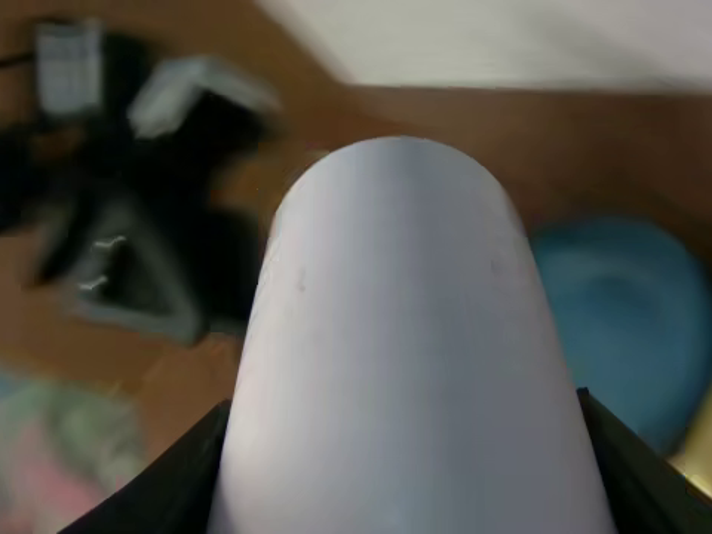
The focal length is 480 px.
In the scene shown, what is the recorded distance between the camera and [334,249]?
82 mm

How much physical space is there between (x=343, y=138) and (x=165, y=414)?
59.6 centimetres

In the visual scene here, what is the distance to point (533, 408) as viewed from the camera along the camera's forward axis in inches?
2.51

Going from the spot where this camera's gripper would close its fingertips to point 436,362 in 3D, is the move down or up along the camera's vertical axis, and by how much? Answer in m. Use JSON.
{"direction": "up", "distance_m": 0.021}

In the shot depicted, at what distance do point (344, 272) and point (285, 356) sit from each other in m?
0.016

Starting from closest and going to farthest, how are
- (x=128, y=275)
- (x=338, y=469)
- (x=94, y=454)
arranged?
(x=338, y=469) → (x=128, y=275) → (x=94, y=454)

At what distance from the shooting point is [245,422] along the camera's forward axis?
0.230ft

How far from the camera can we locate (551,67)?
545 mm

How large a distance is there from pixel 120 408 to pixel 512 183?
923mm

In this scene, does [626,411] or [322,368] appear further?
[626,411]

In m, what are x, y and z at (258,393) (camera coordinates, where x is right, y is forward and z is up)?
(-0.014, 0.071, -0.018)

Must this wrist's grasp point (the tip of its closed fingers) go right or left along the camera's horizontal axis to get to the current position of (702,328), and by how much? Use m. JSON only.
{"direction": "right", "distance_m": 0.210}

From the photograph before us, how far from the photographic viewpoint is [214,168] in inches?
9.83

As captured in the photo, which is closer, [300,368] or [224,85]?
[300,368]

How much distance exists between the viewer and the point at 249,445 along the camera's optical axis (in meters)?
0.072

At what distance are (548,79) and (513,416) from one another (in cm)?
60.3

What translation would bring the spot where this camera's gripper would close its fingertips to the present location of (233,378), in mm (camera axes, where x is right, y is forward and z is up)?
(-197, 676, -141)

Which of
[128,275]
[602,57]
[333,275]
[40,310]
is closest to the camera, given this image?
[333,275]

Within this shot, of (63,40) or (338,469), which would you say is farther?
(63,40)

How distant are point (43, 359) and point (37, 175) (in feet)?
2.560

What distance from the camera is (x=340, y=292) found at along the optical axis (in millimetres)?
75

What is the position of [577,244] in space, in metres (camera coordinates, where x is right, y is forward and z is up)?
(0.192, 0.401, 0.020)

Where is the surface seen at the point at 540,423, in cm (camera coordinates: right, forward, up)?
(2.5, 6.3, -2.1)

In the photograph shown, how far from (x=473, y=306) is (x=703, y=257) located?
362 mm

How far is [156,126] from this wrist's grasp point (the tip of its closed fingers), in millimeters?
190

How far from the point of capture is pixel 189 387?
871 mm

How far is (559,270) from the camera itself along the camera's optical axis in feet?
1.367
